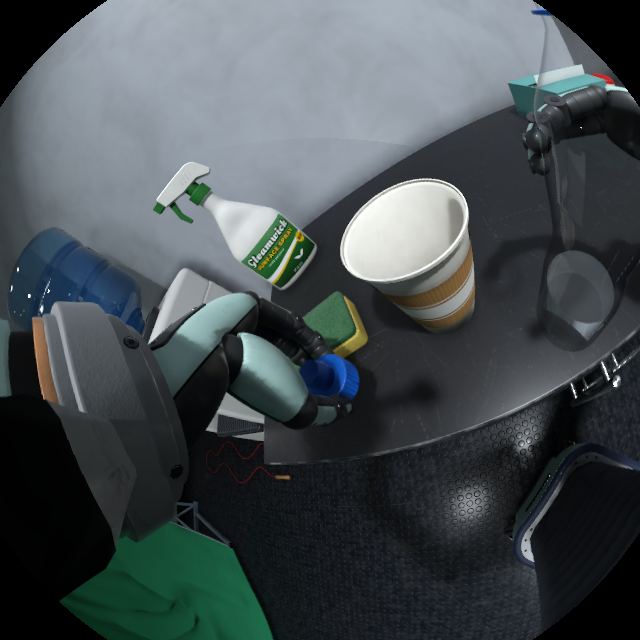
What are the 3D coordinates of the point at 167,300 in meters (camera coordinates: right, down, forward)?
(-0.342, -0.044, 0.441)

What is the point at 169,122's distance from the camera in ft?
0.836

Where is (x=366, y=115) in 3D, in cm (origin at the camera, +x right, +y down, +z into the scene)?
(8.4, -37.1, 29.8)

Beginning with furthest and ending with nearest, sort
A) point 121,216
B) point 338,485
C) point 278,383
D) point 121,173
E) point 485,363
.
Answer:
point 338,485, point 121,216, point 121,173, point 485,363, point 278,383

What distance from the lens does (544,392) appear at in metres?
0.109

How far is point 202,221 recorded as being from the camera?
0.452 meters

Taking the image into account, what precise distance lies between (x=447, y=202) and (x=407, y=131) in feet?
1.153

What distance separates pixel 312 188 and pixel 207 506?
2.545m

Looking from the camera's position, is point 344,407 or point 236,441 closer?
point 344,407

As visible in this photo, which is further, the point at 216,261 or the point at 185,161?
the point at 216,261

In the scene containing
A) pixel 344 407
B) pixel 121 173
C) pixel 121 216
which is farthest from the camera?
pixel 121 216

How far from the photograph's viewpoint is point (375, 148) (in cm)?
35.4

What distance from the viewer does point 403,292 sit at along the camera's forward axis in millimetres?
130

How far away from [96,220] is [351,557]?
163.1 centimetres

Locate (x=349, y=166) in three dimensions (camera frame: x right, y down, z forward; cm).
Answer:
(5.8, -30.4, 38.6)

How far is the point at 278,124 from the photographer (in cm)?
30.7

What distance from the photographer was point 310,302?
0.345 metres

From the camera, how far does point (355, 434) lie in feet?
0.674

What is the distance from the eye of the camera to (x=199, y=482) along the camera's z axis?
1753mm

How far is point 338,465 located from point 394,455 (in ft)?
1.018

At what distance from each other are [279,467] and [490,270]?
1509mm

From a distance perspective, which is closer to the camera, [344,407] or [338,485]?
[344,407]

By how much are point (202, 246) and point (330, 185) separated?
340 millimetres
